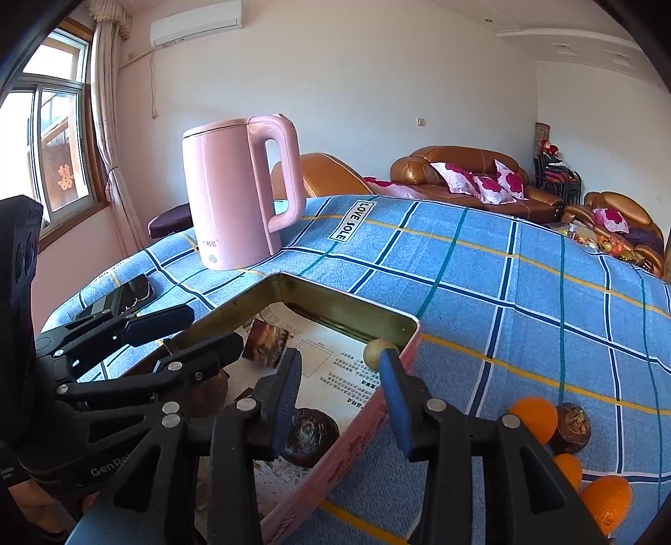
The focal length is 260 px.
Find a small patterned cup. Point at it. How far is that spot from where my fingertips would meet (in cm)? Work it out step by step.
Where the fingertips would meet: at (340, 359), depth ≈ 12.9 cm
Small patterned cup: at (266, 344), depth ≈ 20.1 cm
Forward = object depth − fingertip depth = 20.1 − 12.9 = 7.2 cm
Right of the fingertips ≈ -5.9 cm
Down from the fingertips ≈ 0.9 cm
Straight-line distance = √(forward² + right² + down²) = √(7.2² + (-5.9)² + 0.9²) = 9.4 cm
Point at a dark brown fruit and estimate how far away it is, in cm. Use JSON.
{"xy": [310, 436], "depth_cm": 12.6}
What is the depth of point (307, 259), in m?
0.351
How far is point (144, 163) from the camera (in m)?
1.516
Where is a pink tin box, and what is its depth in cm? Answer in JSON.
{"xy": [357, 436], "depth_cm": 11.5}
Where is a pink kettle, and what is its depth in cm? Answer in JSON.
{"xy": [235, 193], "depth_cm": 31.1}
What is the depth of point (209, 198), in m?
0.307
